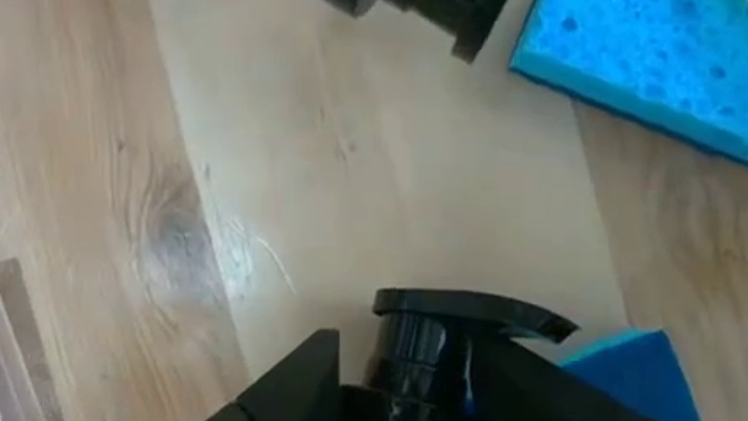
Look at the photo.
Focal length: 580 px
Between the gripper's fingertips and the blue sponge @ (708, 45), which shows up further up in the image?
the blue sponge @ (708, 45)
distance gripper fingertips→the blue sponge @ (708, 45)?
around 0.088 meters
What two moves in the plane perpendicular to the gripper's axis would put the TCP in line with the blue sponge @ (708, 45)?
0.061 meters to the right / 0.057 meters up
